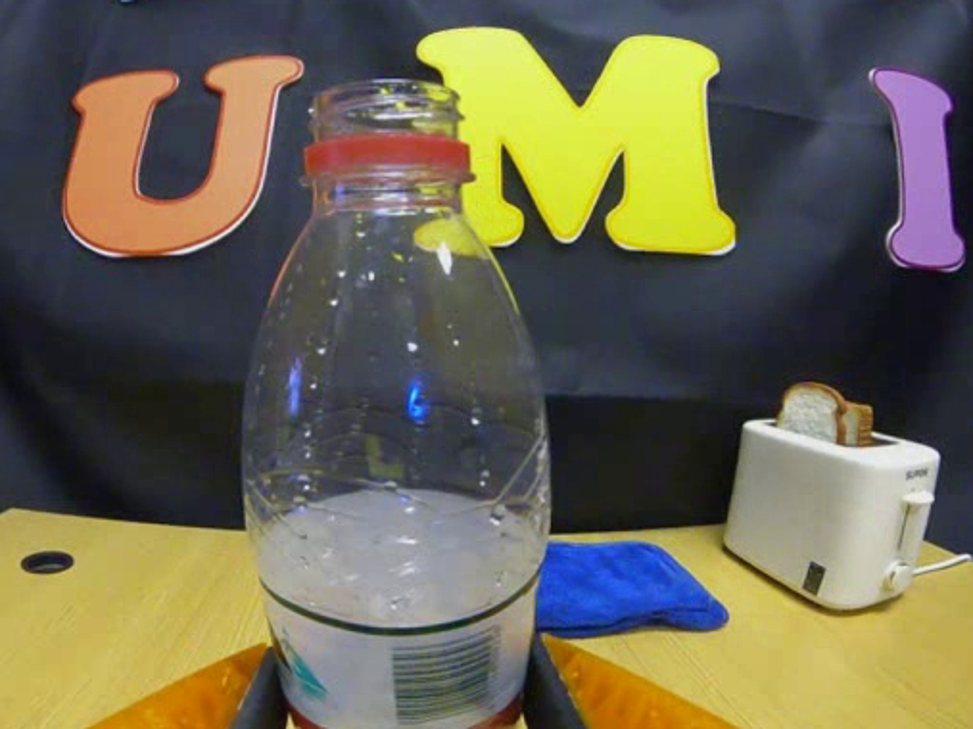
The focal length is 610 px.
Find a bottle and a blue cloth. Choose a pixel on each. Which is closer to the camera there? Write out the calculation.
Bottle: at (392, 384), depth ≈ 9.6 cm
Blue cloth: at (615, 582), depth ≈ 44.6 cm
Compare the depths: 9.6 < 44.6
Closer: bottle
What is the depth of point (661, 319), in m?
0.545
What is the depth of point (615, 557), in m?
0.494
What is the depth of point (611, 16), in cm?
52.7
